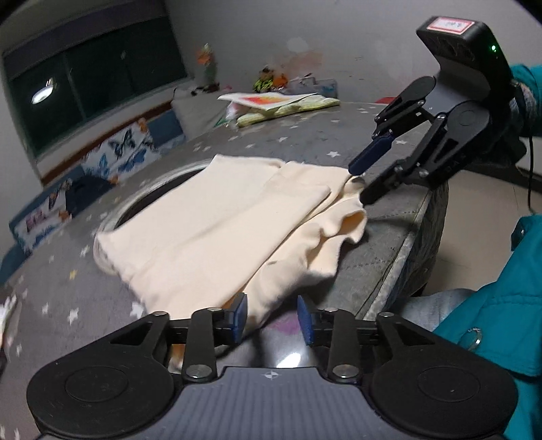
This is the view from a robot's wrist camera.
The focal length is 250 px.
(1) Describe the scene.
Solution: A pale cloth lies on a table covered with a dark grey cloth that has a small white pattern. A black robot arm reaches in from the right, next to something teal, and a black gripper is visible at the bottom. Colourful items sit at the far end of the table, and patterned seating is on the left.
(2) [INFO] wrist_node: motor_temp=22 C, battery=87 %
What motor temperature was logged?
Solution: The logged motor temperature was 22 C.
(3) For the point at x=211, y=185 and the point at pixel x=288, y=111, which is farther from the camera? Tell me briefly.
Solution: The point at pixel x=288, y=111, by depth.
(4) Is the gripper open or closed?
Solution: It is open.
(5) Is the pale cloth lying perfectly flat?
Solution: No, it is partly folded and rumpled on the right side.
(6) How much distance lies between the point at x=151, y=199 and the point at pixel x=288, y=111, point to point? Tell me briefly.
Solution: Just about 458 millimeters.
